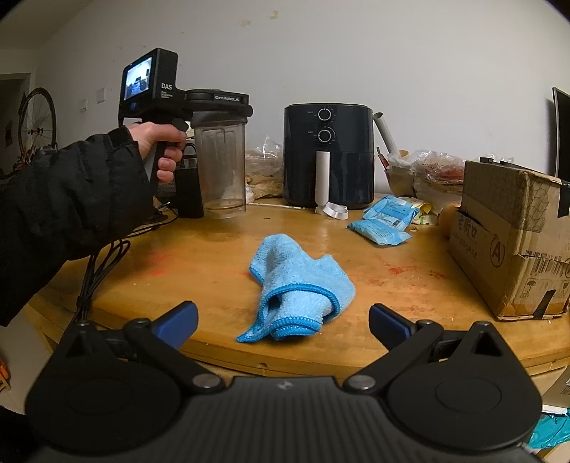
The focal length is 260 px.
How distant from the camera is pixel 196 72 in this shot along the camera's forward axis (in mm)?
1084

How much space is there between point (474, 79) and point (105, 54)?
2141 millimetres

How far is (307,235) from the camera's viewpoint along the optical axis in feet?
1.698

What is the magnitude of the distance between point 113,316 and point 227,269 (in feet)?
0.584

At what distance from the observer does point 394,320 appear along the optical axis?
0.109 m

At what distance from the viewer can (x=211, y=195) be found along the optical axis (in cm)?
42.6

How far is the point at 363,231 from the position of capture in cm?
49.8

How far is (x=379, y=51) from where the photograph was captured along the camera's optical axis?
86.5 centimetres

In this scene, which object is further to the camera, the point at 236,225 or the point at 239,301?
the point at 236,225

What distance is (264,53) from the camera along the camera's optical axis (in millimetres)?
985

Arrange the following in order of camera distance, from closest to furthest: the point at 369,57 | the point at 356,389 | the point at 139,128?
1. the point at 356,389
2. the point at 139,128
3. the point at 369,57

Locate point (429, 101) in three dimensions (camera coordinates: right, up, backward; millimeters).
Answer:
(618, 593, -889)

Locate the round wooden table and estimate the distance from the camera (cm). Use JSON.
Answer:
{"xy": [200, 264], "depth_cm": 39.6}

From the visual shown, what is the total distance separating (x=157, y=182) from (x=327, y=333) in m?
0.269

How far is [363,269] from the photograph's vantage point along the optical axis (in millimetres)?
374

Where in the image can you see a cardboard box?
(513,235)

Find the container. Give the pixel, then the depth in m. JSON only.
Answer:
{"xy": [220, 167], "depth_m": 0.405}

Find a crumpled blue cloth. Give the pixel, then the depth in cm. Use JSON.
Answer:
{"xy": [298, 289], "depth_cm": 21.9}

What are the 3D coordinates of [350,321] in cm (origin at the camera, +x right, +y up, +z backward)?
(6.8, -8.3, -25.9)

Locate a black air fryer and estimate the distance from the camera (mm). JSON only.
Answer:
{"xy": [330, 157], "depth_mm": 624}

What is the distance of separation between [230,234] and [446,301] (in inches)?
16.00

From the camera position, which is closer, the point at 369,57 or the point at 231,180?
the point at 231,180
